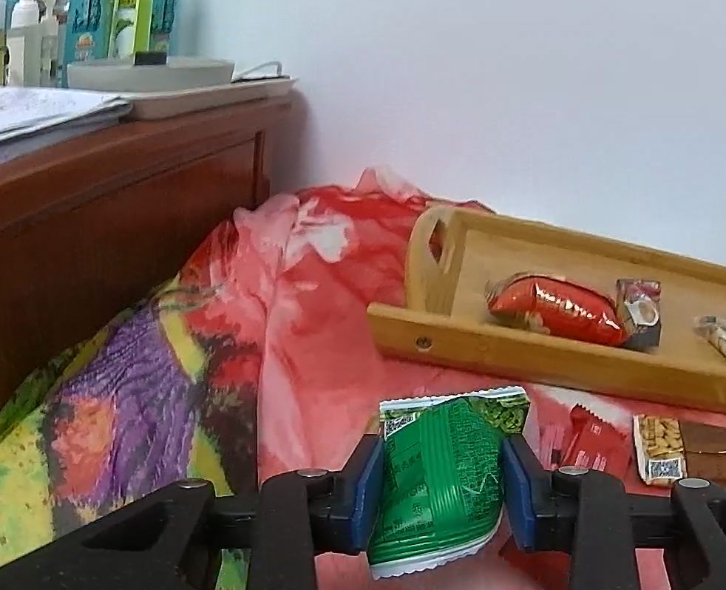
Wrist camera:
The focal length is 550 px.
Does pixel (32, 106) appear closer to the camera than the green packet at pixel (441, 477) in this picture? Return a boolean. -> False
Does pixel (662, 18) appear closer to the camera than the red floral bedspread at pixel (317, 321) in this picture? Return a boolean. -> False
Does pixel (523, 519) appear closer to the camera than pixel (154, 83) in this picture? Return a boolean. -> True
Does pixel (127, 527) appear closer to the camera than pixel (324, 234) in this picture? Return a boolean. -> True
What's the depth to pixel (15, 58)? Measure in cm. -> ~44.0 centimetres
